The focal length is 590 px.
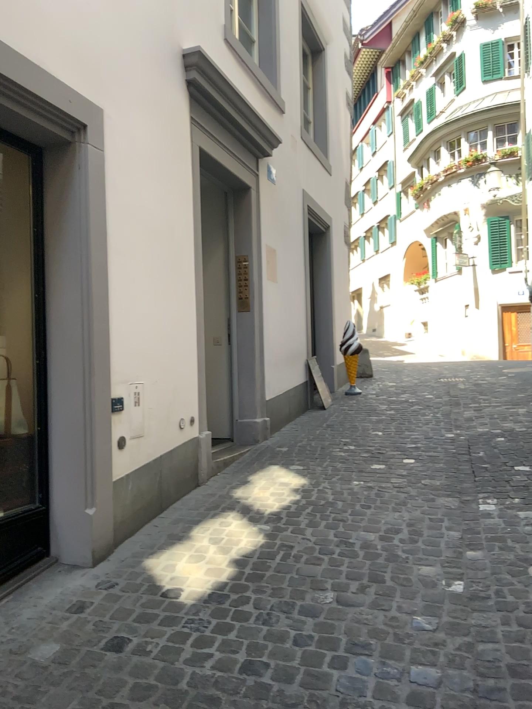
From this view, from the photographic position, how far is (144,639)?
2.19 meters

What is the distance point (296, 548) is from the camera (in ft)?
9.61

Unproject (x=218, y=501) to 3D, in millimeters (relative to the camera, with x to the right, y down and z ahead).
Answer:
(-296, 914, 3635)

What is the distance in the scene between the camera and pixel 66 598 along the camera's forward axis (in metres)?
2.53

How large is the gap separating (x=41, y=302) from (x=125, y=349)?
1.59 feet

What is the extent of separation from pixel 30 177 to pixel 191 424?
1850 millimetres

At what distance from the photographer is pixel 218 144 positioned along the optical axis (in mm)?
4660

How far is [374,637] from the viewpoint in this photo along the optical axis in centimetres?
216

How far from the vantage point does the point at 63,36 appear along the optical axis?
9.18 feet

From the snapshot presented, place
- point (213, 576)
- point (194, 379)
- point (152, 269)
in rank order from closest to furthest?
point (213, 576)
point (152, 269)
point (194, 379)

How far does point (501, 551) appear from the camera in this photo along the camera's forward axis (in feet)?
9.20

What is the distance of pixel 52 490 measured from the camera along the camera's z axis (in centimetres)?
291

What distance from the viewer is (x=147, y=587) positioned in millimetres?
2594

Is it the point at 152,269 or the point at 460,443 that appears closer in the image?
the point at 152,269

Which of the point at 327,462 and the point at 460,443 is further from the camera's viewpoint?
the point at 460,443

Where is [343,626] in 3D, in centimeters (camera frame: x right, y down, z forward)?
(29, 103, 224)

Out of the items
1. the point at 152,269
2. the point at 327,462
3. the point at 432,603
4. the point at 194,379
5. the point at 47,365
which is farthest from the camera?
the point at 327,462

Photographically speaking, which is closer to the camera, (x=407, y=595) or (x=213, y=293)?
(x=407, y=595)

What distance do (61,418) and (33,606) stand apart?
0.85 meters

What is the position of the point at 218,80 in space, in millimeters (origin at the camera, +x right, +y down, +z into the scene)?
(-363, -2050, 4457)

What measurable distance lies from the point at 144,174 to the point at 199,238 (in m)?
0.91

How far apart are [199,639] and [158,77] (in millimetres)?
3176

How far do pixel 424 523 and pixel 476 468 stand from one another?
44.0 inches
